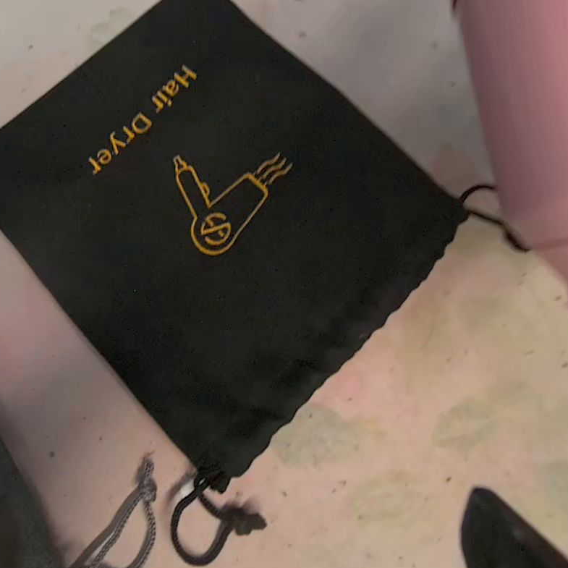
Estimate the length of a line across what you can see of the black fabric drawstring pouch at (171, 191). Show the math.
Actual span ≈ 24.9 cm
Edge pixels: (75, 70), (322, 381)
Span in pixels = √((322 - 75)² + (381 - 70)²) = 397 px
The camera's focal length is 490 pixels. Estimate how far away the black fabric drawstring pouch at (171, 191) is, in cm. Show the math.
Depth = focal length · actual span / span in pixels = 490 · 24.9 / 397 = 30.7 cm
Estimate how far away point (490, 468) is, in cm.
24.5
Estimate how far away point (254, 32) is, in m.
0.344
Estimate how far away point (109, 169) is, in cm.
30.9
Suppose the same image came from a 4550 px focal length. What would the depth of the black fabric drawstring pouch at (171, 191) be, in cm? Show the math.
Depth = focal length · actual span / span in pixels = 4550 · 24.9 / 397 = 285.4 cm
